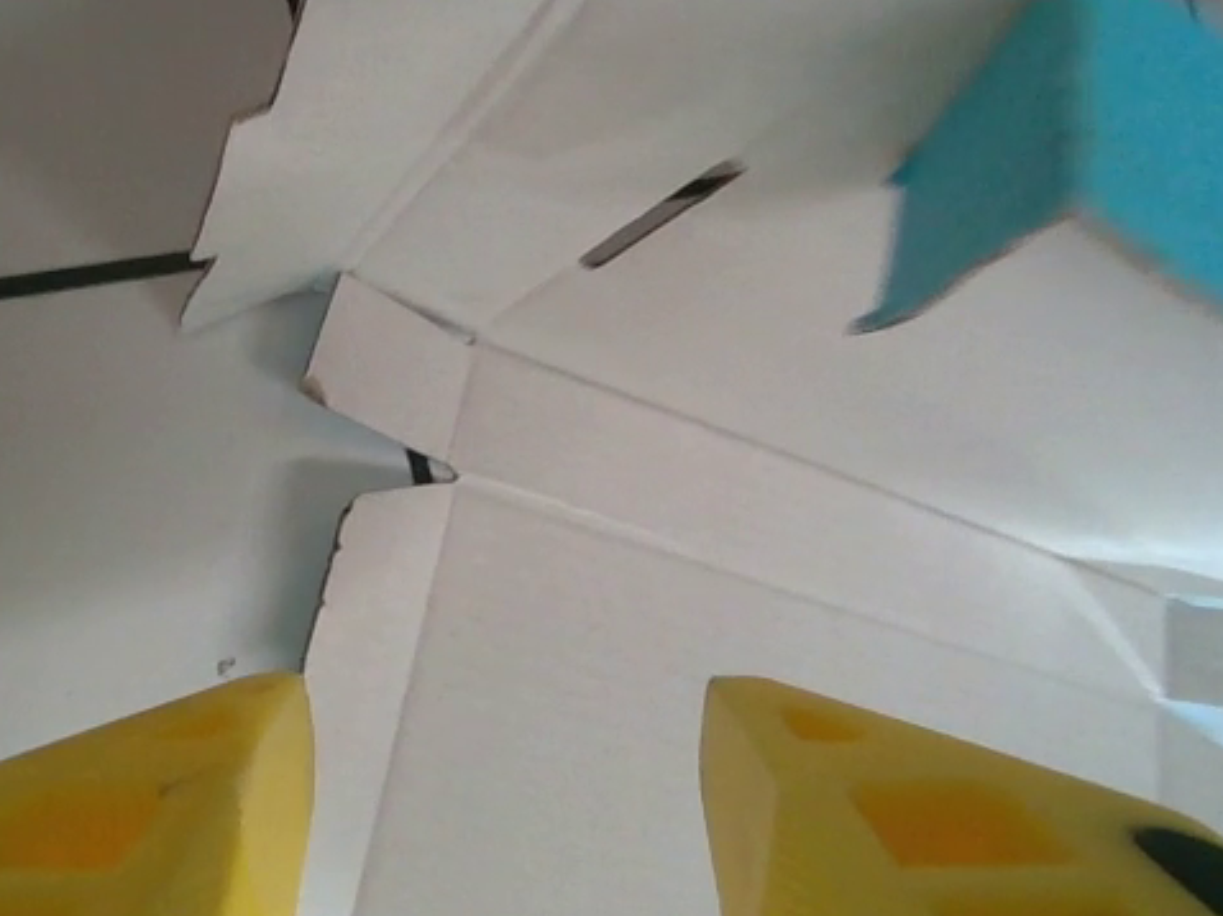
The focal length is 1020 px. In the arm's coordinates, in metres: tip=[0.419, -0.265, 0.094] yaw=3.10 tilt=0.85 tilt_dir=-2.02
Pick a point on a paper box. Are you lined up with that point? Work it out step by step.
Paper box: pixel (615, 11)
Going straight down, the gripper lands at: (289, 696)
Gap right in the image ≈ 0.004 m
Gap up in the image ≈ 0.066 m
Image right, in the arm's axes = (cos(yaw), sin(yaw)) = (cos(3.10), sin(3.10)) = (-0.999, 0.042)
Image up, in the arm's axes = (-sin(yaw), cos(yaw)) = (-0.042, -0.999)
Move = gap right * image right + gap up * image up = 0.004 * (-0.999, 0.042) + 0.066 * (-0.042, -0.999) = (-0.007, -0.066) m
Target = tip + move = (0.419, -0.265) + (-0.007, -0.066) = (0.412, -0.331) m
Length of the move = sqrt((-0.007)^2 + (-0.066)^2) = 0.066 m
Lined up (within 0.02 m)? 0.066 >= 0.02, so no
